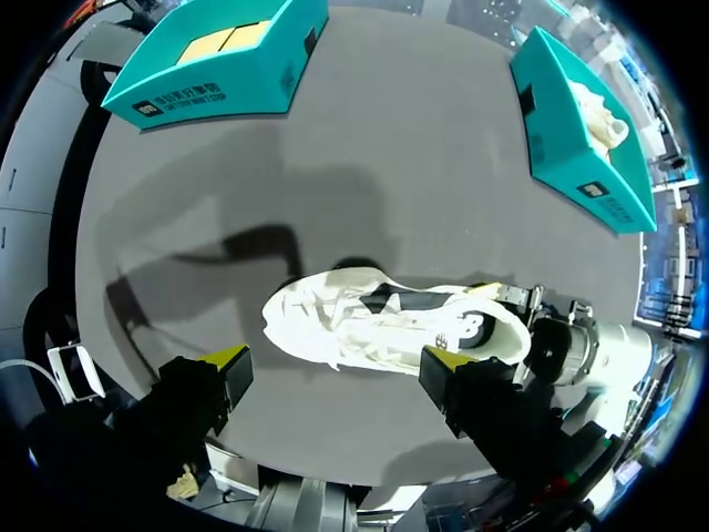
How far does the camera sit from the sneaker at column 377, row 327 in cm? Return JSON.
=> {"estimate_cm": 21.0}
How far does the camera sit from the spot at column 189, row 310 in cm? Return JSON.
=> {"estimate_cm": 30.2}
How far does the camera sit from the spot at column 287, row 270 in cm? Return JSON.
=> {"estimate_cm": 29.4}
